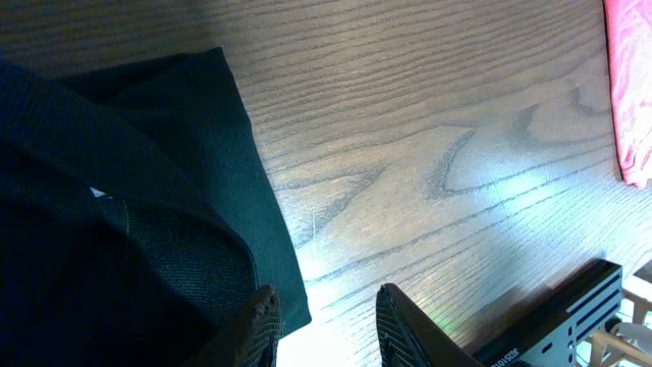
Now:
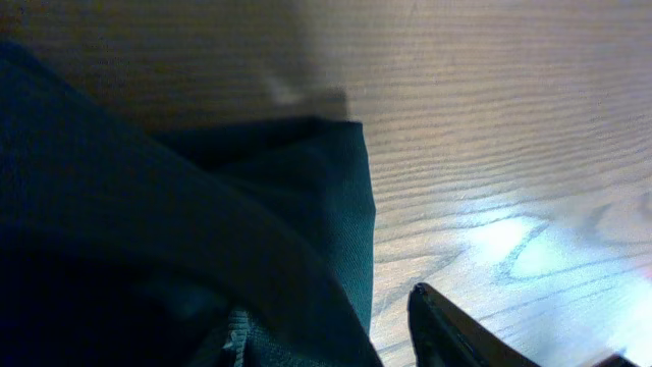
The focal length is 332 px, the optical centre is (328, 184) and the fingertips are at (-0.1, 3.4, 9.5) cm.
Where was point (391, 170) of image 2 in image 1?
[280, 96]
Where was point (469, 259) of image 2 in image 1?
[394, 175]
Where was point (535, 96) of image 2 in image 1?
[414, 6]
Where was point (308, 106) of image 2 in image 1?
[173, 46]
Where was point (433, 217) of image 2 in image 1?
[340, 137]
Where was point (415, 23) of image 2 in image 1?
out of view
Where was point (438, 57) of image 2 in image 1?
out of view
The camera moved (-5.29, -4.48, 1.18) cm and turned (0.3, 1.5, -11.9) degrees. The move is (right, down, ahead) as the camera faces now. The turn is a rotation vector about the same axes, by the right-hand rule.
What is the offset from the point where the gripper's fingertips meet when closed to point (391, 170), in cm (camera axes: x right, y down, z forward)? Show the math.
Same point in image 1: (280, 96)
Lens distortion: small
Corrected for the turn = (280, 96) rotated by (-0.3, -1.5, 11.9) degrees = (290, 89)
Disparity in x = 290 - 391 = -101 px
Pixels from centre = 290 - 328 = -38 px
Depth = (focal length * move right - pixels from centre * move ahead) / disparity = (332 * (-5.29) - (-38) * 1.18) / (-101) = (-1756.28 - (-44.84)) / (-101) = -1711.44 / (-101) = 16.9 cm
Right of the camera = (x - centre x) * depth / focal length = (391 - 328) * 16.9 / 332 = 3.2 cm
Down from the camera = (y - centre y) * depth / focal length = (170 - 184) * 16.9 / 332 = -0.7 cm
Offset = (right, down, depth) - fingertips = (3.2, -0.7, 16.9) - (-0.1, 3.4, 9.5) = (3.3, -4.1, 7.4) cm
Between the fingers? no
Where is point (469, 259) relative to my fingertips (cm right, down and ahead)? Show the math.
Same point in image 1: (394, 175)
Lens distortion: small
Corrected for the turn = (394, 175) rotated by (-0.3, -1.5, 11.9) degrees = (385, 190)
Disparity in x = 385 - 469 = -84 px
Pixels from centre = 385 - 328 = 57 px
Depth = (focal length * move right - pixels from centre * move ahead) / disparity = (332 * (-5.29) - 57 * 1.18) / (-84) = (-1756.28 - 67.26) / (-84) = -1823.54 / (-84) = 21.7 cm
Right of the camera = (x - centre x) * depth / focal length = (469 - 328) * 21.7 / 332 = 9.2 cm
Down from the camera = (y - centre y) * depth / focal length = (259 - 184) * 21.7 / 332 = 4.9 cm
Offset = (right, down, depth) - fingertips = (9.2, 4.9, 21.7) - (-0.1, 3.4, 9.5) = (9.3, 1.5, 12.2) cm
Between the fingers? no
